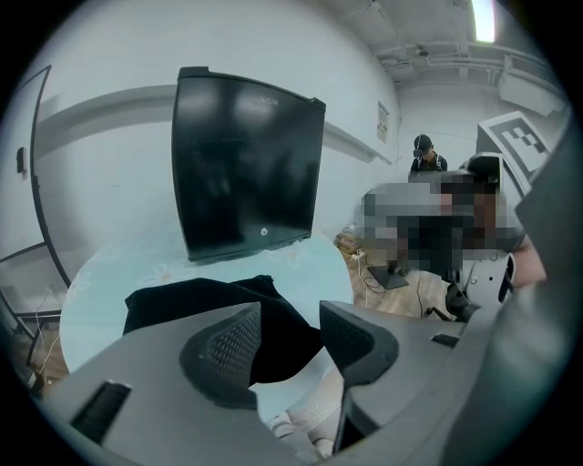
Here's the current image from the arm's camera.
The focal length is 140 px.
Question: How far into the scene is the point at [302, 278], counting from the camera in millimetres? A rough figure will do. Leave out the unit.
Answer: 325

Question: is the point at [259, 198] behind the monitor located at [246, 164] depth-wise
Yes or no?
Answer: Yes.

Question: Is it the point at [347, 174] or the point at [211, 241] that's farther from the camera?
Answer: point at [347, 174]

Question: I'd like the distance from the camera to the point at [306, 137]. Use millimetres. A rough figure will do. Leave out the unit.
Answer: 338

Question: whats closer to the camera the point at [290, 197] or the point at [228, 276]
Answer: point at [228, 276]

Question: how far away is the monitor located at [246, 164] from the point at [347, 174]
Use millimetres. A rough figure will do. Leave out the unit.
Answer: 1543

